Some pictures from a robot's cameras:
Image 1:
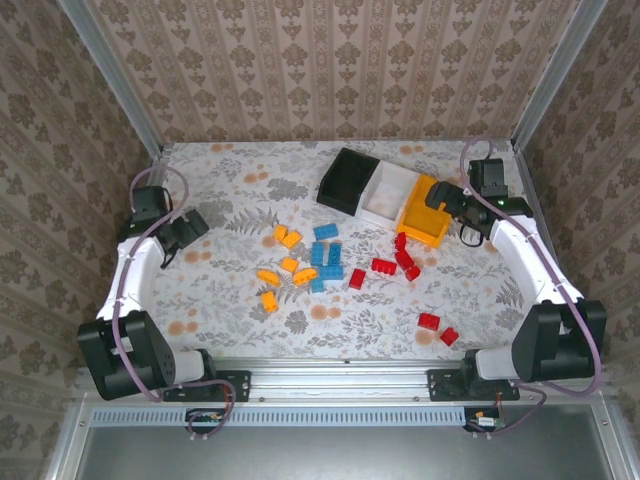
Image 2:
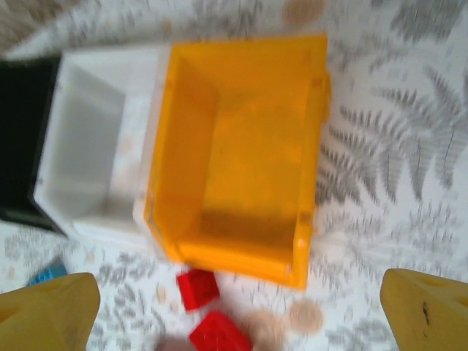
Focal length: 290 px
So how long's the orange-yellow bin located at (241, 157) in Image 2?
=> It measures roughly 17.9 centimetres.
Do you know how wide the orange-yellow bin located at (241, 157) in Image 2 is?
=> Best guess: 12.0 centimetres.
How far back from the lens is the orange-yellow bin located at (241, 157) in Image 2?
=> I'd estimate 27.5 centimetres.
